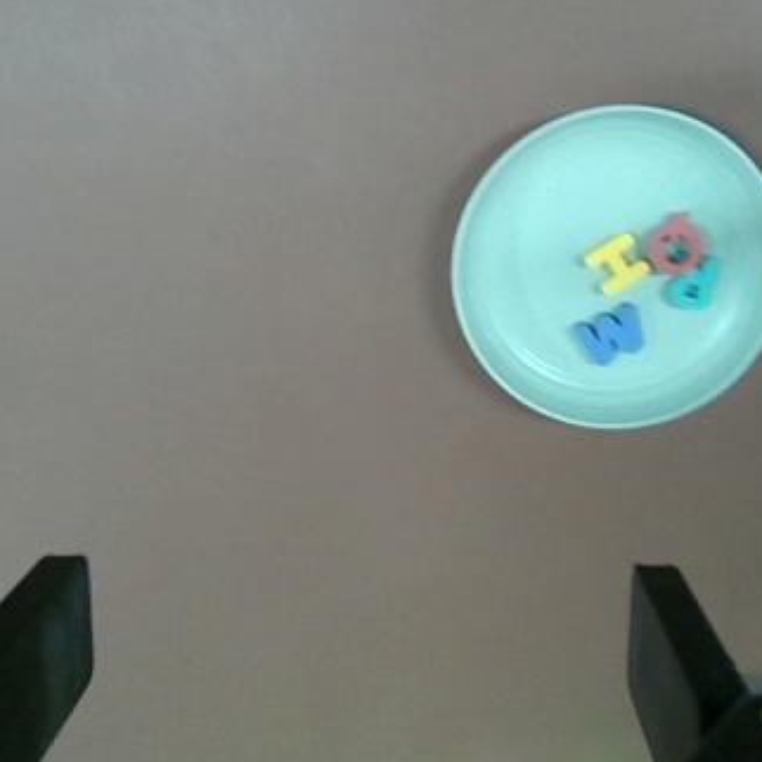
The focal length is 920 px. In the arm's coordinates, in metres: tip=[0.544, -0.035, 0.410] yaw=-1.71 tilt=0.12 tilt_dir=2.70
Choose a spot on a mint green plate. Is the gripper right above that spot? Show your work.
Mint green plate: at (599, 171)
Going straight down, the gripper lands at: (429, 226)
Gap right in the image ≈ 0.104 m
Gap up in the image ≈ 0.033 m
Image right, in the arm's axes = (cos(yaw), sin(yaw)) = (cos(-1.71), sin(-1.71)) = (-0.139, -0.990)
Image up, in the arm's axes = (-sin(yaw), cos(yaw)) = (0.990, -0.139)
Move = gap right × image right + gap up × image up = 0.104 × (-0.139, -0.990) + 0.033 × (0.990, -0.139) = (0.018, -0.108) m
Target = tip + move = (0.544, -0.035) + (0.018, -0.108) = (0.562, -0.143) m
Length of the move = √(0.018² + (-0.108)²) = 0.109 m
Lined up (within 0.02 m)? 0.109 ≥ 0.02, so no
